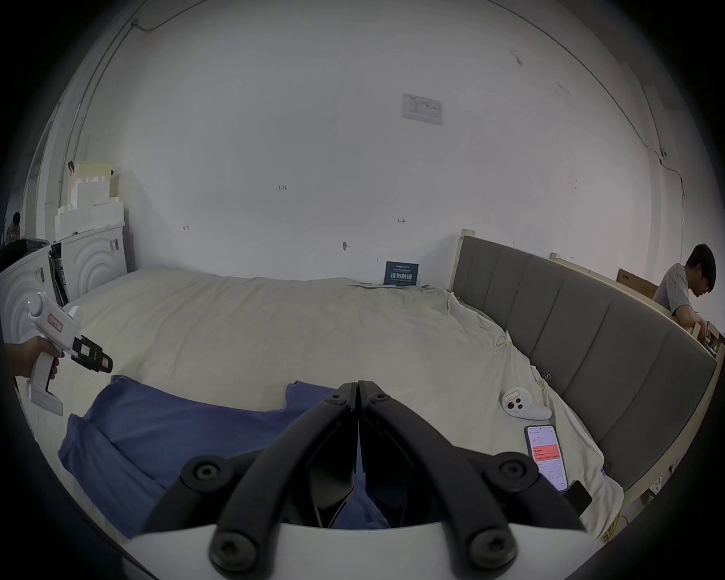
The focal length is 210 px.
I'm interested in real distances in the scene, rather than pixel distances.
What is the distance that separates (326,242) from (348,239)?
0.374ft

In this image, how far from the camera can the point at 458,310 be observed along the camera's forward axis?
780mm

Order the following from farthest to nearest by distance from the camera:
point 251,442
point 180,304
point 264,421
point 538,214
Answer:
1. point 538,214
2. point 180,304
3. point 264,421
4. point 251,442

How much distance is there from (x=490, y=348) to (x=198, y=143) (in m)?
1.685

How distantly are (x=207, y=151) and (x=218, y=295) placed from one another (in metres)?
0.854

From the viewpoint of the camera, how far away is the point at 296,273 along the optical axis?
1.098 metres

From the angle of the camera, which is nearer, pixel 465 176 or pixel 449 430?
pixel 449 430

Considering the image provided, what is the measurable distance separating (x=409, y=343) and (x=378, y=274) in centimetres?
60.3

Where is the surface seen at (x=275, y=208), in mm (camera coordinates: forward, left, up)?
(978, 442, 417)

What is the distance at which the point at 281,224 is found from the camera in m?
1.010

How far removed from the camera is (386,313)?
74.2 cm

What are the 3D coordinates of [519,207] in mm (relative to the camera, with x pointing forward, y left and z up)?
(1015, -949, 503)

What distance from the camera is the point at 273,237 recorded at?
102.9cm

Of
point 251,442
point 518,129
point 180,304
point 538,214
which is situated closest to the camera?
point 251,442

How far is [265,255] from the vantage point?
1055 mm

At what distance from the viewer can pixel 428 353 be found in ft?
1.751

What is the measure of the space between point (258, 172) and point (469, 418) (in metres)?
1.266

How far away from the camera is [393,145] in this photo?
899 millimetres

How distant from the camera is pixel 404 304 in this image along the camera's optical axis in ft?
2.791

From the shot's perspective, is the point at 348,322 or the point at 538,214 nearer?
the point at 348,322

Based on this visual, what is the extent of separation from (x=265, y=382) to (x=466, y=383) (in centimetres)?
43.9

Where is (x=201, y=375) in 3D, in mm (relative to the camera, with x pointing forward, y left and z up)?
(362, 357, -188)

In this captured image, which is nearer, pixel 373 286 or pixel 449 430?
pixel 449 430
